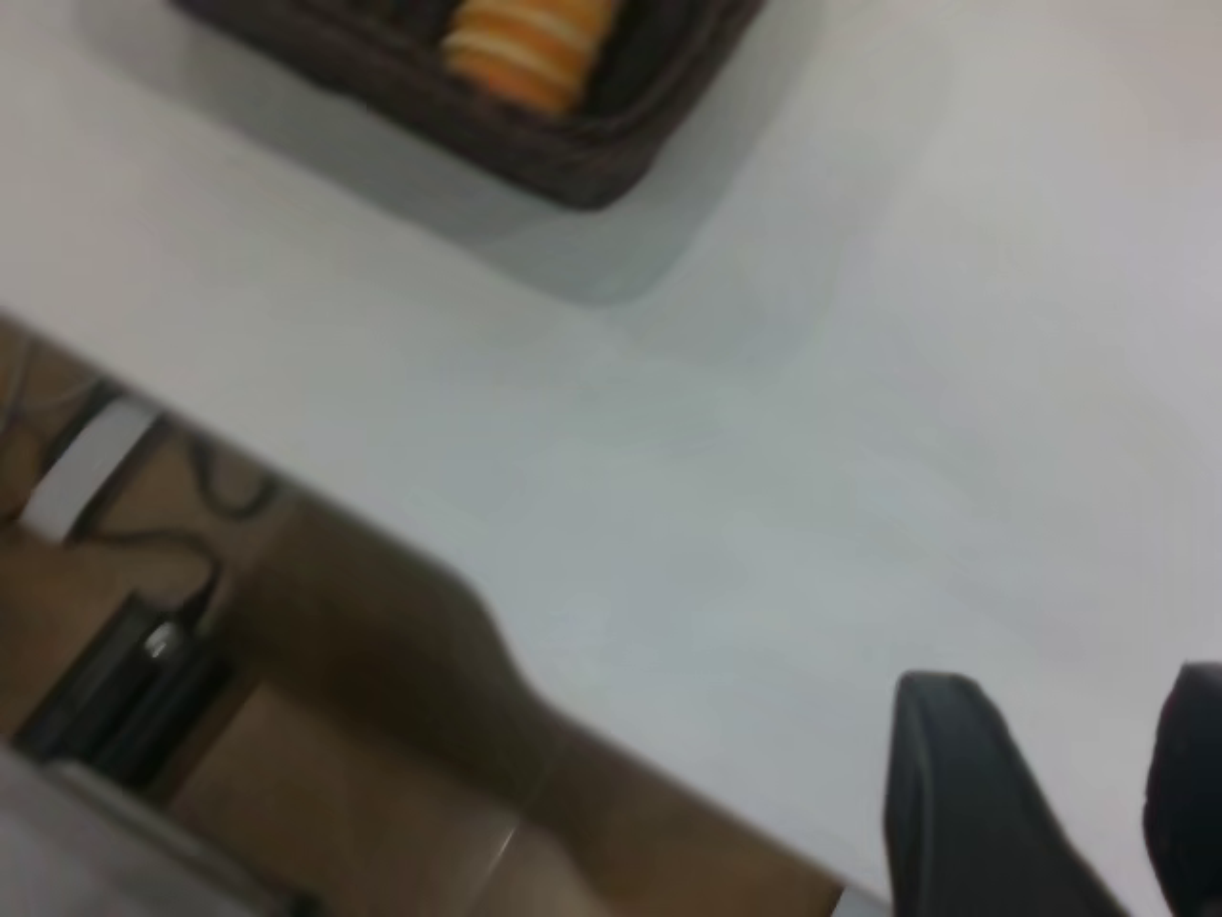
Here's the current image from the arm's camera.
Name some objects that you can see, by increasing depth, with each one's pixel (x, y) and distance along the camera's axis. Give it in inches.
- orange striped bread roll: [541, 56]; 17.6 in
- dark brown basket: [661, 56]; 19.8 in
- black power adapter: [134, 694]; 51.1 in
- white power strip: [81, 474]; 56.3 in

